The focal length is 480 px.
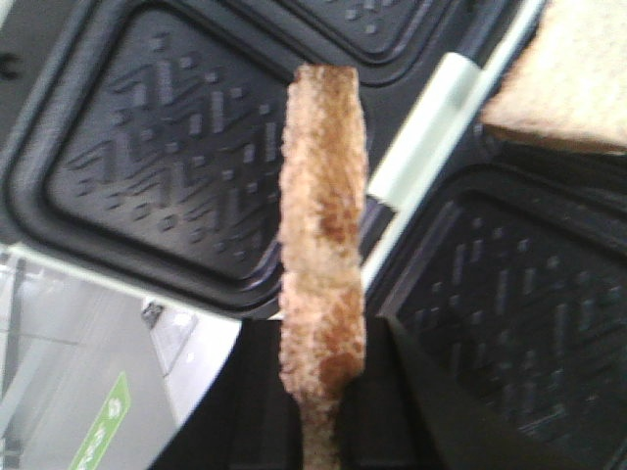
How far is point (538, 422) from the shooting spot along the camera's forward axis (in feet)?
0.540

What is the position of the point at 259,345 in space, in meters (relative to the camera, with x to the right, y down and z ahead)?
(-0.011, 0.027, 0.106)

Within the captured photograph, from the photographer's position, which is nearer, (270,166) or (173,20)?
(173,20)

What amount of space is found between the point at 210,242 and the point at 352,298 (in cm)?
14.4

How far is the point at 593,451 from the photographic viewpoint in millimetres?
148

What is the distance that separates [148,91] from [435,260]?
0.144 metres

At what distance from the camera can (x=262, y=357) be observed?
0.102 m

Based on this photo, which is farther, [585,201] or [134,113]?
[134,113]

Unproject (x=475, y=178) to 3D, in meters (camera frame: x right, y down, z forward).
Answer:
(0.073, -0.020, 0.215)

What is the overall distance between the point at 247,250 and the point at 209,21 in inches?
4.09

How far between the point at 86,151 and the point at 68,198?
2.1 cm

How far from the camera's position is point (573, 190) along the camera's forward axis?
0.591ft

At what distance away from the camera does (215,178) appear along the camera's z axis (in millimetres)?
221

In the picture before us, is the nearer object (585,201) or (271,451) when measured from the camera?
(271,451)

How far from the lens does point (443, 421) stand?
8.1 cm

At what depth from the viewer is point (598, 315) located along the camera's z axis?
0.532ft

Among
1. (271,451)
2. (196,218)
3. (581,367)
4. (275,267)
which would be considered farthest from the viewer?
(275,267)

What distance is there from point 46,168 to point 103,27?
60 mm

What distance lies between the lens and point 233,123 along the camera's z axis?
21.5cm

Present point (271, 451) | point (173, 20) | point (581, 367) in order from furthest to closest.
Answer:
point (173, 20) → point (581, 367) → point (271, 451)

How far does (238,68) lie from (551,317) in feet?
0.520

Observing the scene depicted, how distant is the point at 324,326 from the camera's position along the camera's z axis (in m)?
0.095

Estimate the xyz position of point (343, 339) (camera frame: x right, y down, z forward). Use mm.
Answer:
(6, 23, 95)
